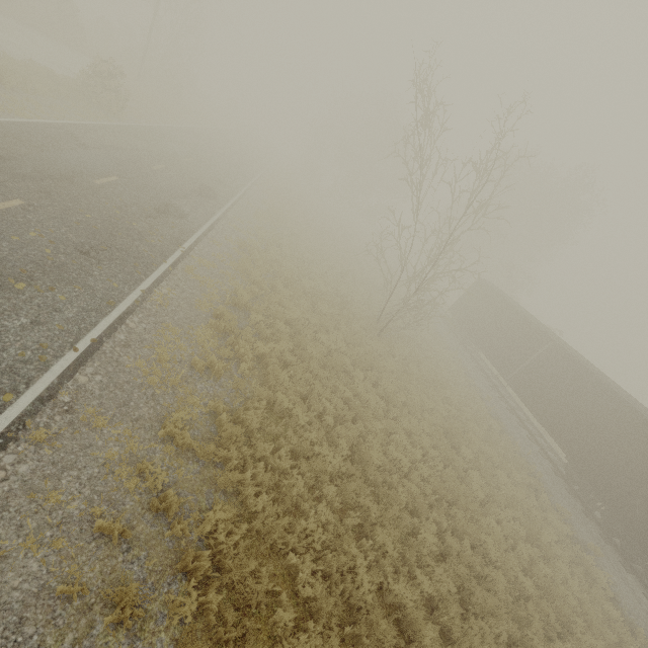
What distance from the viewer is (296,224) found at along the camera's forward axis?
2444 centimetres

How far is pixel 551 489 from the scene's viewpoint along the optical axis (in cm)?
1509

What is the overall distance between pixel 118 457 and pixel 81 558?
4.99 ft

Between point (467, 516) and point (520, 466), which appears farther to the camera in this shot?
point (520, 466)

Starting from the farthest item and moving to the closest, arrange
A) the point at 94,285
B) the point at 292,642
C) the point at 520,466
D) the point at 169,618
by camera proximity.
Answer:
the point at 520,466
the point at 94,285
the point at 292,642
the point at 169,618

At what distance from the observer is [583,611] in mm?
9680

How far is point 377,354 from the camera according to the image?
15.6 m

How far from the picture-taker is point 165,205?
13.8 m

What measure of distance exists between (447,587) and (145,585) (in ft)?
20.9

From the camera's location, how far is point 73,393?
5.95m

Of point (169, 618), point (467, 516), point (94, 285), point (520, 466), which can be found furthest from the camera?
point (520, 466)

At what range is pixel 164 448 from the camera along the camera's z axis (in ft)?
20.3

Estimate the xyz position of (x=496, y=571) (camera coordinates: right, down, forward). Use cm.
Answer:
(477, 684, 895)

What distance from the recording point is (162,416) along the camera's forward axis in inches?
261

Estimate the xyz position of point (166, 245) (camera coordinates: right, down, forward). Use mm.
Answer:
(-5577, -2779, 11477)

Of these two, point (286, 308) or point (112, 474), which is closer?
point (112, 474)

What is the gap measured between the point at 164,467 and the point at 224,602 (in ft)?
7.79

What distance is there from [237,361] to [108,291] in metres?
3.69

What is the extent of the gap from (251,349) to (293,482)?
446cm

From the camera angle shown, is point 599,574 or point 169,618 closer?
point 169,618

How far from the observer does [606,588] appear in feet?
37.0

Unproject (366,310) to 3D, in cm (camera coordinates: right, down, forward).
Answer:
(252, -82, 1942)

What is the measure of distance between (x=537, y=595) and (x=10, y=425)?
1319 centimetres
